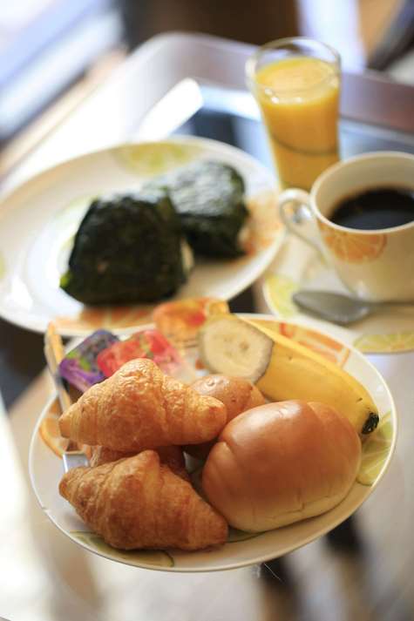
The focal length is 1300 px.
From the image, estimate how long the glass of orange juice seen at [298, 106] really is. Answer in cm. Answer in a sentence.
The length of the glass of orange juice seen at [298, 106] is about 11 cm.
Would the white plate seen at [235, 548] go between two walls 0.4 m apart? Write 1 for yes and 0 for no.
1
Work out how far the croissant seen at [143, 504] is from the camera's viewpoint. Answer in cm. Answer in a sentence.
Relative to the camera, the croissant seen at [143, 504] sits at a depth of 67 cm.
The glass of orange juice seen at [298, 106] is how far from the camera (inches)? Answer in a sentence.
From where the picture was taken, the glass of orange juice seen at [298, 106] is about 38 in away.
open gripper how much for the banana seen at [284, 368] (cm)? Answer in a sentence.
Measured across, the banana seen at [284, 368] comes to 4 cm.
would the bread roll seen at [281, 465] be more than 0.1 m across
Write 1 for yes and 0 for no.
0
